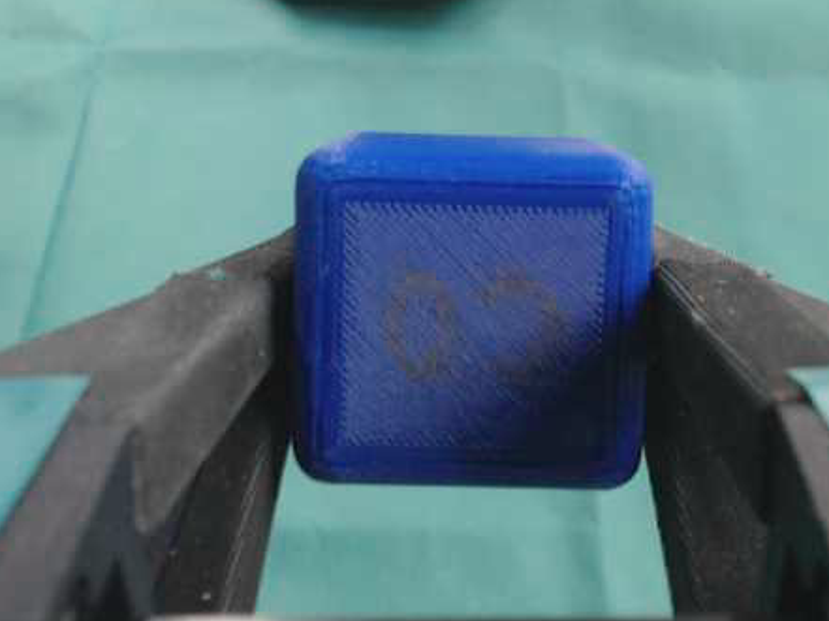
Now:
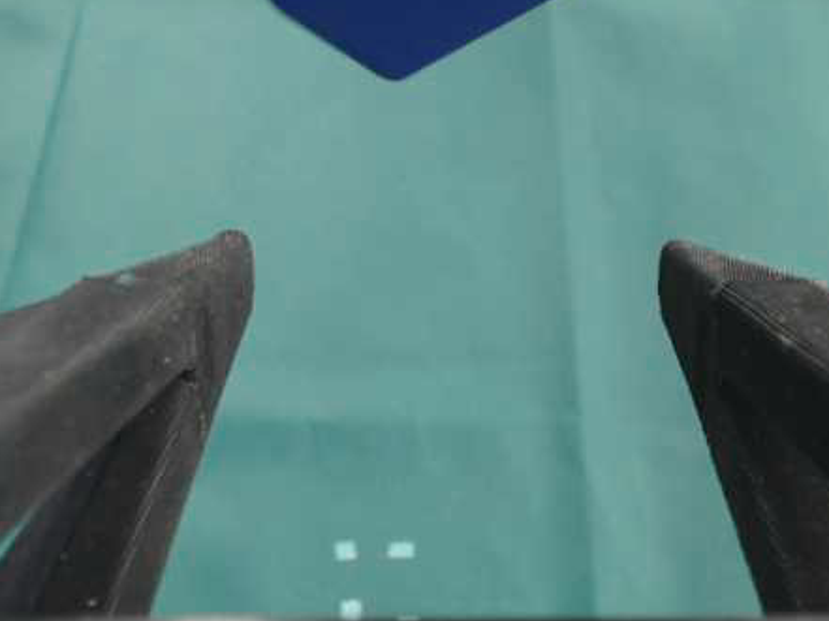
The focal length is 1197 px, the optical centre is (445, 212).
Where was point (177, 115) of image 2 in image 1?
[186, 206]
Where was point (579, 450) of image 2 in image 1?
[596, 560]
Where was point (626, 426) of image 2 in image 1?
[645, 534]
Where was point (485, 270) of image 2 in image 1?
hidden
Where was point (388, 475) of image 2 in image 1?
[398, 586]
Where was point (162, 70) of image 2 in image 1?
[171, 159]
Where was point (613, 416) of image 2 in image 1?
[631, 524]
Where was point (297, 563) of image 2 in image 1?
out of view
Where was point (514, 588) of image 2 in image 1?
out of view
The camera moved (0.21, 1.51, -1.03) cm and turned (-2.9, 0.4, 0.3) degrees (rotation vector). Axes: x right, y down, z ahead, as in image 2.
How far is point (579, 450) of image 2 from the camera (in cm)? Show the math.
In image 1: (596, 560)
Lens distortion: small
With the camera's turn undone = (596, 560) rotated by (2.9, -0.4, -0.3) degrees = (587, 494)
Parallax in y = 494 - 450 = 44 px
Pixels from centre = 494 - 212 = 282 px
Depth = (focal length · move down - pixels from centre · move ahead) / parallax = (1197 · 1.51 - 282 · (-1.03)) / 44 = (1807.47 - (-290.46)) / 44 = 2097.93 / 44 = 47.7 cm
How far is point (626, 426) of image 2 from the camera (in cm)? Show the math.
In image 1: (645, 534)
Lens distortion: small
With the camera's turn undone = (645, 534) rotated by (2.9, -0.4, -0.3) degrees = (636, 469)
Parallax in y = 469 - 426 = 43 px
Pixels from centre = 469 - 212 = 257 px
Depth = (focal length · move down - pixels from centre · move ahead) / parallax = (1197 · 1.51 - 257 · (-1.03)) / 43 = (1807.47 - (-264.71)) / 43 = 2072.18 / 43 = 48.2 cm
